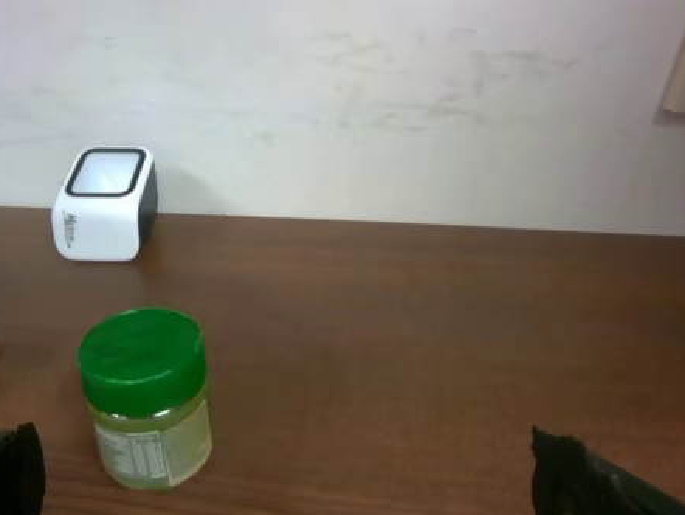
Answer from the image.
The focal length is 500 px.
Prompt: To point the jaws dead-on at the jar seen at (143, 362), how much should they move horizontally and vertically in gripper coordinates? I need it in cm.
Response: 6.7 cm left, 7.4 cm down

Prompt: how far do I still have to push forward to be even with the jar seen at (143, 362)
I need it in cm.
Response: 14.2 cm

